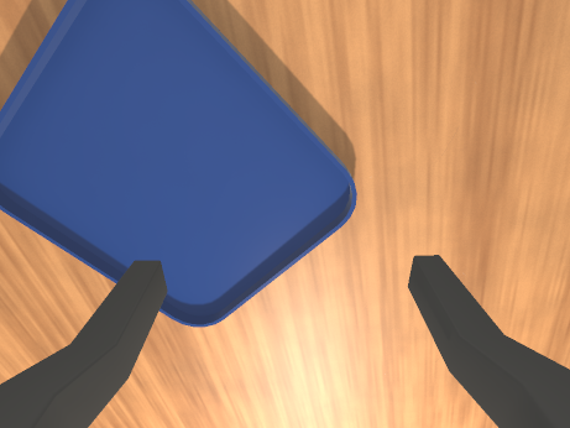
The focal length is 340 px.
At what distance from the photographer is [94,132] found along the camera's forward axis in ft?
0.585

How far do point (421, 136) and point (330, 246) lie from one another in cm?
8.2

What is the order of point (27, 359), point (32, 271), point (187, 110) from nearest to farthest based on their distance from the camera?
point (187, 110)
point (32, 271)
point (27, 359)

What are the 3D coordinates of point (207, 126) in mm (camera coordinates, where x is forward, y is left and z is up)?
(176, 39, 44)

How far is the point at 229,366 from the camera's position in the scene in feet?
0.874

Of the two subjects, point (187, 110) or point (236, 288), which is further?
point (236, 288)

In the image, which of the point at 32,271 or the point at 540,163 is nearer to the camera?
the point at 540,163

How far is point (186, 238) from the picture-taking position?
0.208 meters

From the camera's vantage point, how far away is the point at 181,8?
0.152 metres

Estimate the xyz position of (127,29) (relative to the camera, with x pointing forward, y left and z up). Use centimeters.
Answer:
(15.6, 7.0, 8.2)

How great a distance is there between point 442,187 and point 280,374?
187 mm

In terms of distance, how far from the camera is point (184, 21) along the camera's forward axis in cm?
15.5

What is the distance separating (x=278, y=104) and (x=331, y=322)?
0.156 m

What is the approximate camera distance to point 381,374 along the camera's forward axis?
27.0 centimetres

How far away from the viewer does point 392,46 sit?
161 mm

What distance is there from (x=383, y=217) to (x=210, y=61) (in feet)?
0.411

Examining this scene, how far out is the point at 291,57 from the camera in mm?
164
